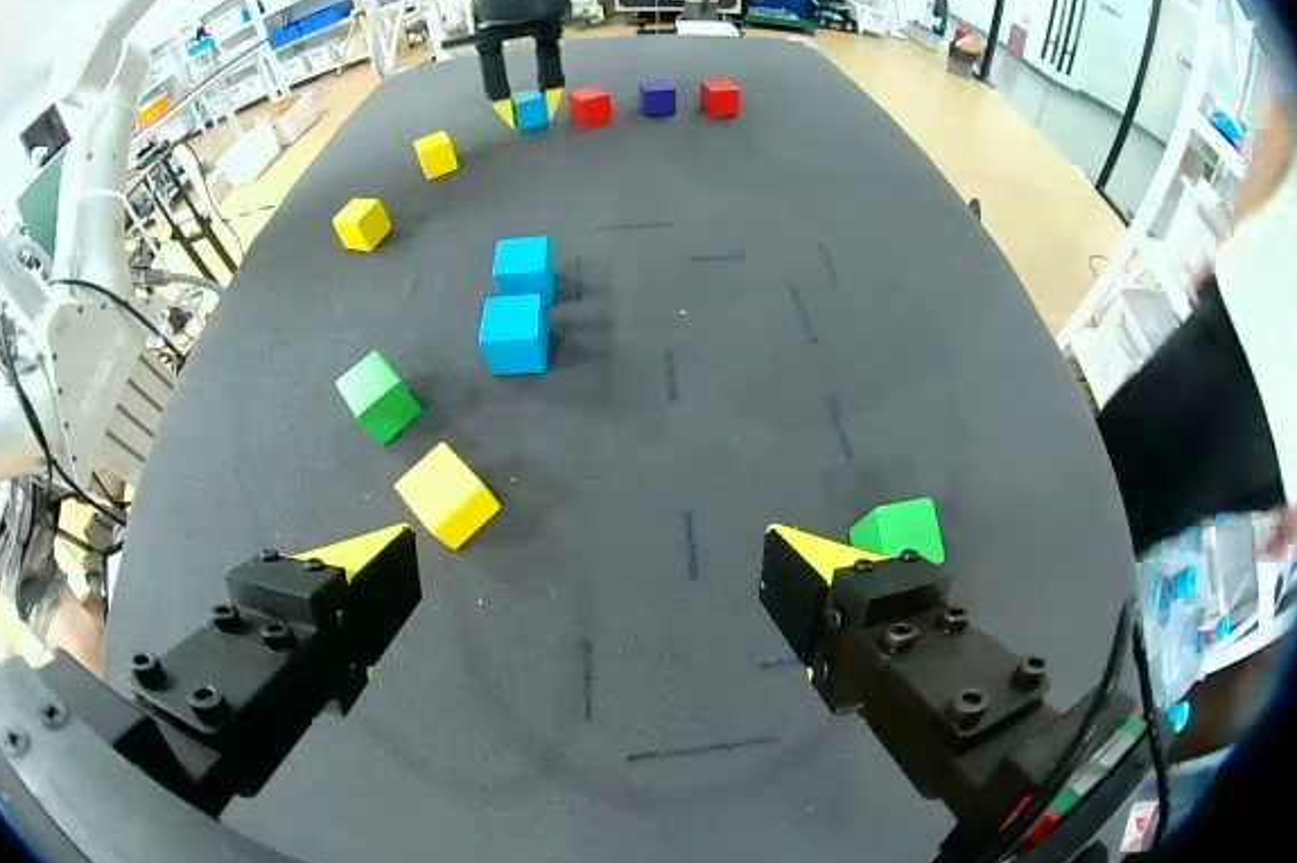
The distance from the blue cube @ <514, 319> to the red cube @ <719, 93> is 32.4 cm.
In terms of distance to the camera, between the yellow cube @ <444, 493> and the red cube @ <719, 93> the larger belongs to the red cube.
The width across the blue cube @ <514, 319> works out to 3.4 cm.
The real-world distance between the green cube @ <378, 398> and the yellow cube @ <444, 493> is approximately 6.5 cm.
